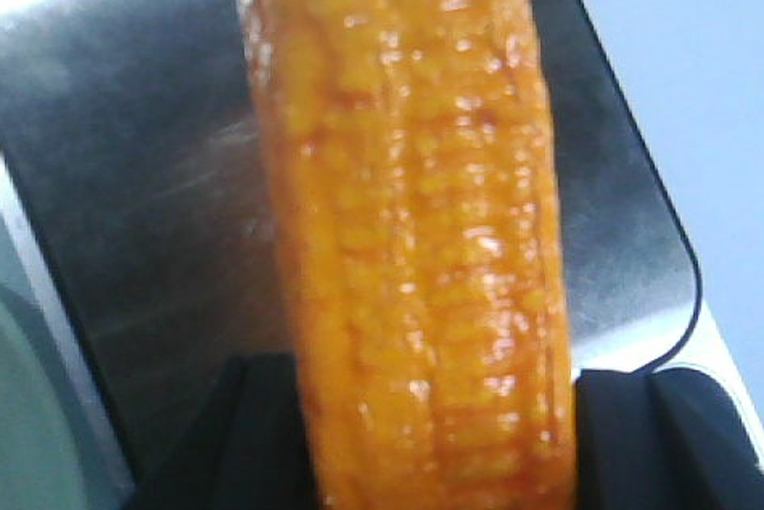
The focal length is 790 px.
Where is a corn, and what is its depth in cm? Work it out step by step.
Position in the image: (401, 98)
Opposite edges: (281, 268), (557, 229)
Span in the image = sqrt((557 - 281)^2 + (268 - 229)^2) = 279 px
Actual span: about 3.1 cm
Depth = focal length * actual span / span in the image = 790 * 3.1 / 279 = 8.8 cm
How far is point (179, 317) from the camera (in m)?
0.158
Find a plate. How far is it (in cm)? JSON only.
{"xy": [7, 486], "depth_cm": 16.7}
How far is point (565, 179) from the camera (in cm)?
19.0
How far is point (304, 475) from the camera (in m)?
0.089
